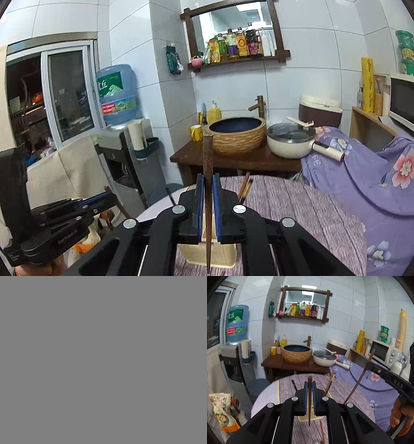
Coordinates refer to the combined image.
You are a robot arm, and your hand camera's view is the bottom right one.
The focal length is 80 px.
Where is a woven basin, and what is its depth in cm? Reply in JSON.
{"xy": [297, 353], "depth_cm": 79.9}
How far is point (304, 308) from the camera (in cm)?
89.6
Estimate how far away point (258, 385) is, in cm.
78.1
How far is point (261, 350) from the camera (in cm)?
77.8
